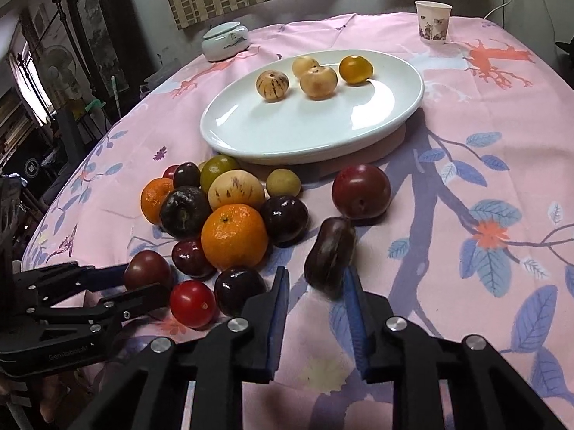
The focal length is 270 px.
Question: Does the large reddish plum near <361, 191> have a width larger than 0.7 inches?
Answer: Yes.

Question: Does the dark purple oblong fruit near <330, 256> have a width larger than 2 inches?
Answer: No.

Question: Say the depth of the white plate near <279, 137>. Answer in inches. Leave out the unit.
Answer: 10.4

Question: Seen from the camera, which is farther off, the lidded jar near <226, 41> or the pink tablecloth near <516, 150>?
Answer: lidded jar

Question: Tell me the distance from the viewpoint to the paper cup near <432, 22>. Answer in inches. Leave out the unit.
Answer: 14.5

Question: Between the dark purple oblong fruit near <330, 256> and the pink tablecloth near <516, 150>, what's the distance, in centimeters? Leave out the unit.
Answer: 20.2

